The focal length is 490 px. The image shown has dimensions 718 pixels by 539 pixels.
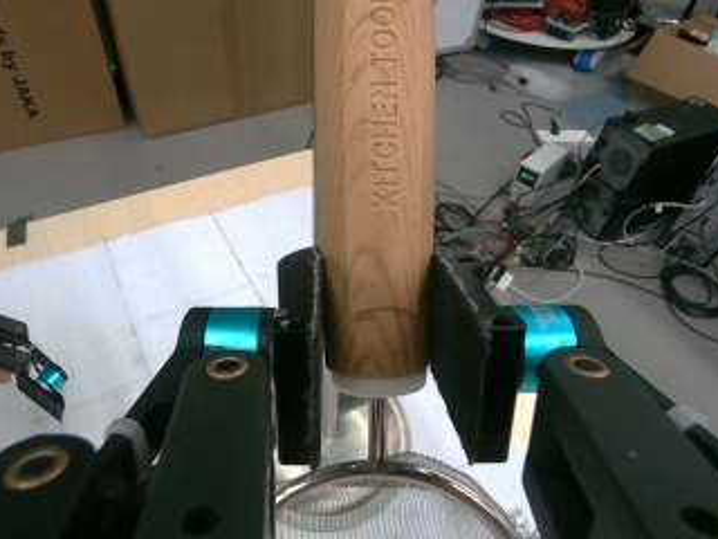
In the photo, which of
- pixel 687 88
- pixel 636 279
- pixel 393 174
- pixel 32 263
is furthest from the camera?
pixel 687 88

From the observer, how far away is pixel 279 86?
6.559ft

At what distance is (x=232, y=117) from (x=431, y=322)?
204.8cm

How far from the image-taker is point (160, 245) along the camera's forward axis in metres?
0.55

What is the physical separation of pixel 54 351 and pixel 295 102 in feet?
6.01

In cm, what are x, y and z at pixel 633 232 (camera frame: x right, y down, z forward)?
(84.3, -11.4, 155.8)

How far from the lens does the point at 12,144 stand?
1.70m

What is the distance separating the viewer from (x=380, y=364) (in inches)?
3.92

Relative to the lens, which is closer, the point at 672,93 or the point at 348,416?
the point at 348,416

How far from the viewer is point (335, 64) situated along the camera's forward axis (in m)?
0.10

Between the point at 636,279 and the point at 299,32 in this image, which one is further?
the point at 299,32

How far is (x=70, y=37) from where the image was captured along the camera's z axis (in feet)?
5.20

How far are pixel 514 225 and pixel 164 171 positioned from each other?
1.21m

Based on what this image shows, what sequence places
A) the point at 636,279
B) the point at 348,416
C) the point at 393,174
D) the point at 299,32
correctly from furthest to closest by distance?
the point at 299,32 → the point at 636,279 → the point at 348,416 → the point at 393,174

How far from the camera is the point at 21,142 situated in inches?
67.52

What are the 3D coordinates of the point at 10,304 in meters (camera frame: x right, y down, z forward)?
(-0.357, 0.036, 0.472)

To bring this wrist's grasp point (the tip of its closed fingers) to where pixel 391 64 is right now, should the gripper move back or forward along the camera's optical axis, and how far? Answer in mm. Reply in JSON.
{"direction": "back", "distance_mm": 17}

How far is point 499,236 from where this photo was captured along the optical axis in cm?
153.5

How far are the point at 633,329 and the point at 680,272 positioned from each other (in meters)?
0.29

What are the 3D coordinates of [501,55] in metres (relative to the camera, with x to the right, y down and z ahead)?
(0.709, -1.074, 2.488)

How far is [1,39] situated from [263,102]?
0.92 metres

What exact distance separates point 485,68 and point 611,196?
1.20 metres

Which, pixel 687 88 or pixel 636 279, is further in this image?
pixel 687 88

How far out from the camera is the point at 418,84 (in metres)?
0.10

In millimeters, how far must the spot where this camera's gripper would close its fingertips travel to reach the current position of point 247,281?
424

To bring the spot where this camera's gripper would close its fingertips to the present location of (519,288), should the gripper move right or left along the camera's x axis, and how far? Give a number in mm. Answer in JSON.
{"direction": "right", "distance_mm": 451}

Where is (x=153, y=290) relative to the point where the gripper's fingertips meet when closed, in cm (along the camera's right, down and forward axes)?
(-21.7, 1.6, 38.7)
